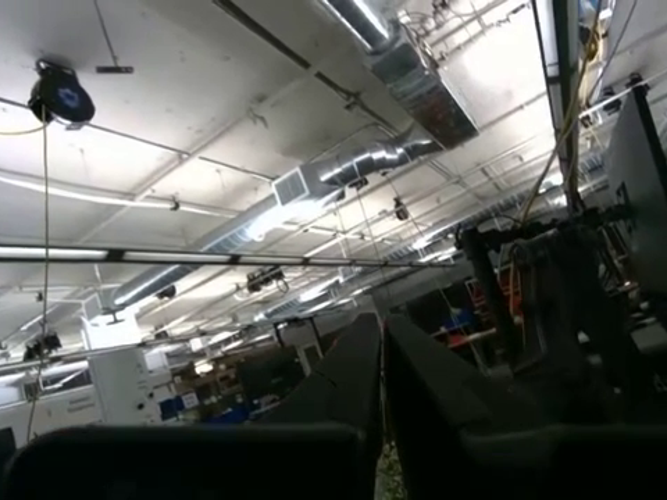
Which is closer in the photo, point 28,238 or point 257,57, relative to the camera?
point 257,57

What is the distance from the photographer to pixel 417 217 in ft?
17.425

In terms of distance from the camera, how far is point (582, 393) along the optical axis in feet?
1.146

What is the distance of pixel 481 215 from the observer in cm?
520.5

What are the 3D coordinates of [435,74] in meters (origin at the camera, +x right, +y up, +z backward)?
(0.609, 1.047, -2.677)

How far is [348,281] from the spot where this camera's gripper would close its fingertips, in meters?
5.130

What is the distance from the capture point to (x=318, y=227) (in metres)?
5.147

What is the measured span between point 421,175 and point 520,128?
1.050 meters

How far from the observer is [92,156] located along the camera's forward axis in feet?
9.877

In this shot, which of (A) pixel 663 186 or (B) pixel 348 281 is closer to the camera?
(A) pixel 663 186

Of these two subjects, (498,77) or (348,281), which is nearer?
(498,77)

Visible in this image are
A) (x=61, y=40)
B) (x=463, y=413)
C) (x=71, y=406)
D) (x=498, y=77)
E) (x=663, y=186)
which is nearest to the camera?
(x=463, y=413)

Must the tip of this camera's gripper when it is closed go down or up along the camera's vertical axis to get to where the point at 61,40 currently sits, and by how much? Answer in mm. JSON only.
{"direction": "up", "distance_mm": 1033}

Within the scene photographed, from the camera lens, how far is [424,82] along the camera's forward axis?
2734 millimetres

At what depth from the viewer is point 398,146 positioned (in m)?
3.628

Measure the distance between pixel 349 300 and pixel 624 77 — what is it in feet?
11.179

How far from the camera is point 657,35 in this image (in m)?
3.414

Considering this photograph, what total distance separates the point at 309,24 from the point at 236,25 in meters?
0.414

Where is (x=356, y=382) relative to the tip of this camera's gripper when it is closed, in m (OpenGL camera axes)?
(-0.008, 0.000, 0.040)

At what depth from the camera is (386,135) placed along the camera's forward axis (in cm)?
396.8

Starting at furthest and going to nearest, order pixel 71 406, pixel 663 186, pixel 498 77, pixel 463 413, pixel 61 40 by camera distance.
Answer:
pixel 71 406 > pixel 498 77 > pixel 61 40 > pixel 663 186 > pixel 463 413

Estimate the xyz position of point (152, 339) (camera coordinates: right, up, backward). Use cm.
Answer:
(-204.5, -101.3, -508.2)

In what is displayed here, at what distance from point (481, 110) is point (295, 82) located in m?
1.676

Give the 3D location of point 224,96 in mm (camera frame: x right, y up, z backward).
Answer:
(-699, 984, -2900)

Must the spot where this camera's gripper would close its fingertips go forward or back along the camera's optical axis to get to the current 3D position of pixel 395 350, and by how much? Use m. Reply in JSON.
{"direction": "back", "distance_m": 0.024}

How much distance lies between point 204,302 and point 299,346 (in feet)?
4.179

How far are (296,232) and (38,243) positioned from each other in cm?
246.3
